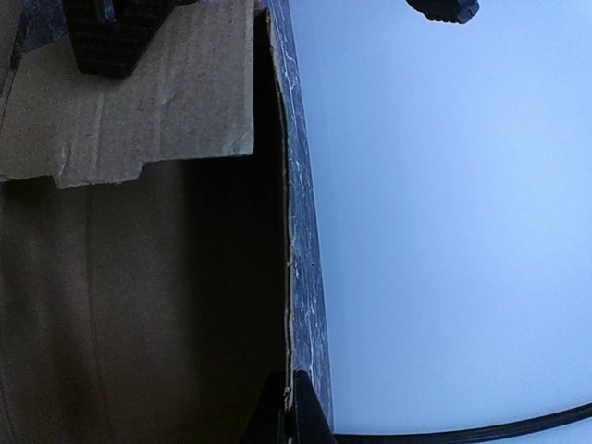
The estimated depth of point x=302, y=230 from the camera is 19.8 inches.
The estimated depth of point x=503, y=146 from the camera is 20.6 inches.
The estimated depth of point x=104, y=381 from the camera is 5.0 inches.
